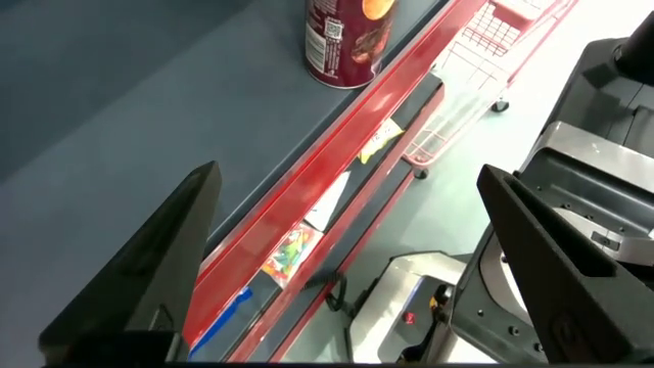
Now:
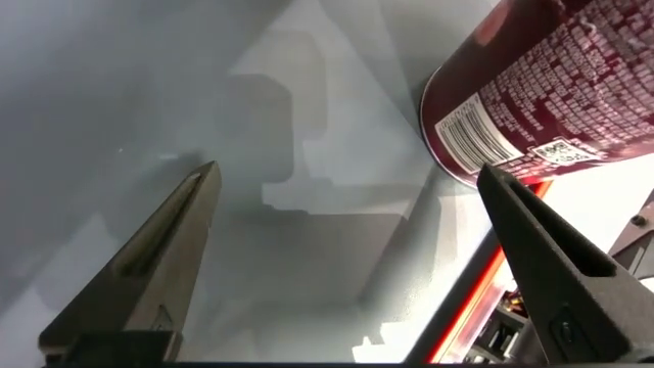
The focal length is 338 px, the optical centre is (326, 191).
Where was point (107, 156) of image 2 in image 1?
[156, 56]
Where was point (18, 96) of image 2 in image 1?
[116, 32]
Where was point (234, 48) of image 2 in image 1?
[226, 16]
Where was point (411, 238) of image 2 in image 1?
[312, 93]
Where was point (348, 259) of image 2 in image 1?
[277, 100]
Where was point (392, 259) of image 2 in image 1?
[301, 101]
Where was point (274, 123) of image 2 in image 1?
[243, 45]
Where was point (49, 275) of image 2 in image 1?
[119, 102]
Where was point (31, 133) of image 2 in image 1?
[119, 46]
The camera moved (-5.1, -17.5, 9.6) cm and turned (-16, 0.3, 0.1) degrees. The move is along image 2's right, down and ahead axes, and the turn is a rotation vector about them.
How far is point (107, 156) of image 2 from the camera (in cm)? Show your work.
Same point in image 1: (156, 56)
Lens distortion: small
Corrected for the turn = (156, 56) rotated by (16, -0.3, -0.1) degrees = (123, -71)
Disparity in y = -71 - 156 = -227 px
Pixels from centre = -71 - 191 = -262 px
Depth = (focal length * move down - pixels from centre * move ahead) / disparity = (338 * (-17.5) - (-262) * 9.6) / (-227) = (-5915 - (-2515.2)) / (-227) = -3399.8 / (-227) = 15.0 cm
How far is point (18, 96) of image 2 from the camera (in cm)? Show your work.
Same point in image 1: (116, 32)
Lens distortion: small
Corrected for the turn = (116, 32) rotated by (16, -0.3, -0.1) degrees = (70, -105)
Disparity in y = -105 - 96 = -201 px
Pixels from centre = -105 - 191 = -296 px
Depth = (focal length * move down - pixels from centre * move ahead) / disparity = (338 * (-17.5) - (-296) * 9.6) / (-201) = (-5915 - (-2841.6)) / (-201) = -3073.4 / (-201) = 15.3 cm
